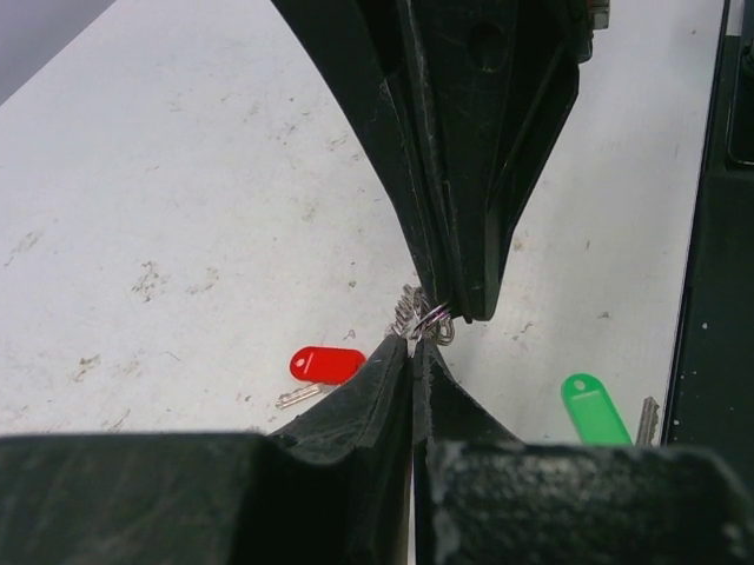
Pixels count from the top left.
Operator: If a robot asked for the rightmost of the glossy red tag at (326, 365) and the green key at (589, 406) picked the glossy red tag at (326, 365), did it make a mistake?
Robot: yes
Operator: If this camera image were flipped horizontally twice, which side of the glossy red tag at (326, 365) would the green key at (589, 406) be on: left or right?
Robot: right
